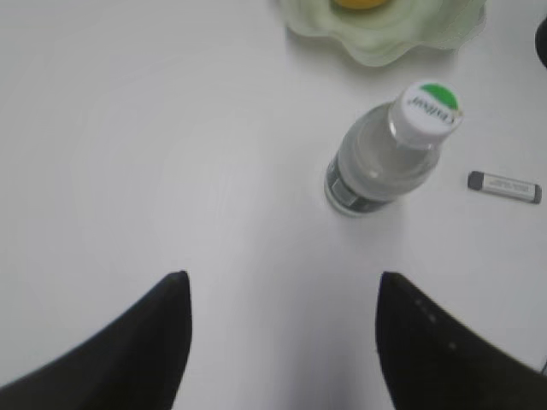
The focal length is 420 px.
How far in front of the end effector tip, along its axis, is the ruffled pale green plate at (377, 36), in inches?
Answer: 12.4 inches
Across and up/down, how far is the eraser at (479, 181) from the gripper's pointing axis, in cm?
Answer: right: 17.1 centimetres, down: 4.6 centimetres
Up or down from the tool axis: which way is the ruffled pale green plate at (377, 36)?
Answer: up
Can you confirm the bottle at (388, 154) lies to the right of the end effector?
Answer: yes
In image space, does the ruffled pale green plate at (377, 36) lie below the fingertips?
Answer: no
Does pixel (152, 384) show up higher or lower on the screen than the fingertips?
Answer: lower
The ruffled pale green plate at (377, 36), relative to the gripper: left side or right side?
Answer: right
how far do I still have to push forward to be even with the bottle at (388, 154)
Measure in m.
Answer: 0.130 metres
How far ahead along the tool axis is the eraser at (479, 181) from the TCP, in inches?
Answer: 9.5 inches
